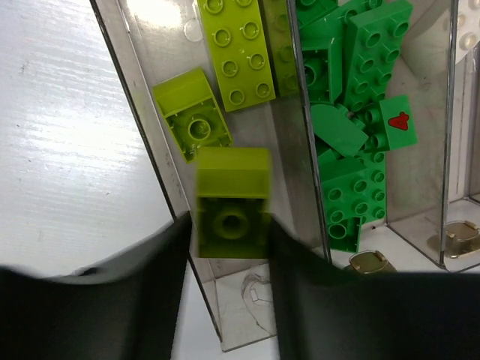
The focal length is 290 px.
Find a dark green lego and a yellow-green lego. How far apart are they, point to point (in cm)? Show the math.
Dark green lego: pixel (376, 31), depth ≈ 14.6 cm
Yellow-green lego: pixel (232, 22), depth ≈ 15.3 cm
Offset in the image plane ≈ 7.3 cm
Depth offset = 15.3 - 14.6 = 0.7 cm
Straight-line distance = √(offset in the image plane² + depth offset²) = √(7.3² + 0.7²) = 7.3 cm
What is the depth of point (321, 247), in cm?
17.9
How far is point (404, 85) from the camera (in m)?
0.181
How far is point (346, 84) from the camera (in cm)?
17.6
